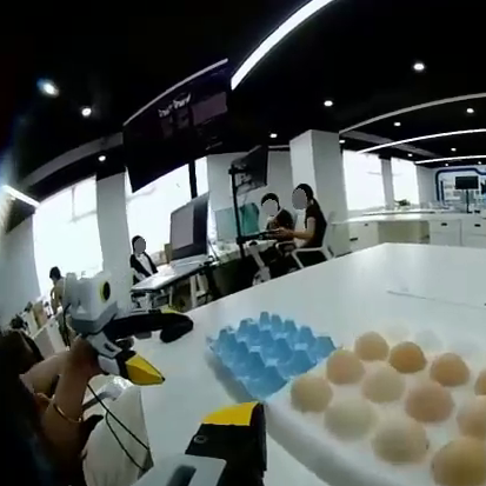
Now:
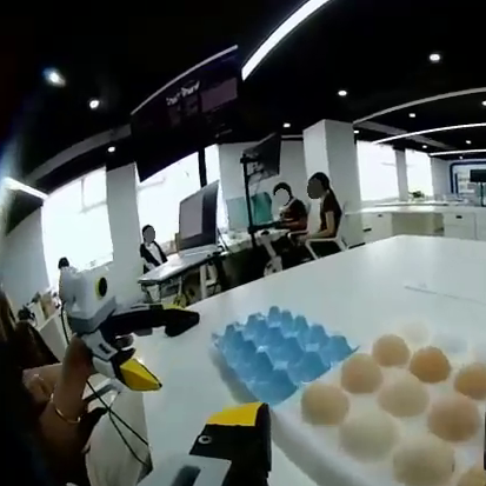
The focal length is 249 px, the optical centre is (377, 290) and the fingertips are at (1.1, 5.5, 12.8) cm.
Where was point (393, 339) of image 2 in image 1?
[373, 337]
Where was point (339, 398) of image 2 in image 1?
[324, 388]
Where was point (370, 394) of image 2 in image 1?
[352, 384]
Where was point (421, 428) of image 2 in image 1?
[399, 412]
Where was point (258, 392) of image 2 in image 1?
[252, 388]
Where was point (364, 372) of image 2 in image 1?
[347, 366]
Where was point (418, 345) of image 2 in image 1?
[396, 341]
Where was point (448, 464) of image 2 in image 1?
[423, 442]
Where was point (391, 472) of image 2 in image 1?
[370, 450]
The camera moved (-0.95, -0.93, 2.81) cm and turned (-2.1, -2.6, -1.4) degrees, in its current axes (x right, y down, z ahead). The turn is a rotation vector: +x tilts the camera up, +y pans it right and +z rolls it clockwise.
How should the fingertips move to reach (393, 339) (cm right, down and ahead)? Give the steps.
In image 1: (373, 337)
Lens distortion: too large to triangulate
Depth by eye ≈ 27.5 cm
Right of the camera ≈ 1.8 cm
Down from the camera ≈ 5.6 cm
From the fingertips = (right, down, depth) − fingertips = (1.8, 5.6, 27.5) − (1.1, 5.5, 12.8) = (0.7, 0.1, 14.7) cm
Between the fingers? no
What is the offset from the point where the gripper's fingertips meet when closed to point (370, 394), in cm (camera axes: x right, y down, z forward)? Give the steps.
In image 1: (352, 384)
Lens distortion: small
Without the rotation = (352, 384) rotated by (2.1, 2.6, 1.4) degrees = (361, 373)
Parallax in y = 373 − 394 = -21 px
Pixels from centre = 373 − 290 = 83 px
Depth = (focal length × move down − pixels from centre × move ahead) / parallax = (249 × (-0.93) − 83 × 2.81) / (-21) = (-231.57 − 233.23) / (-21) = -464.8 / (-21) = 22.1 cm
Right of the camera ≈ -0.7 cm
Down from the camera ≈ 9.9 cm
From the fingertips = (right, down, depth) − fingertips = (-0.7, 9.9, 22.1) − (1.1, 5.5, 12.8) = (-1.8, 4.4, 9.3) cm
Between the fingers? no
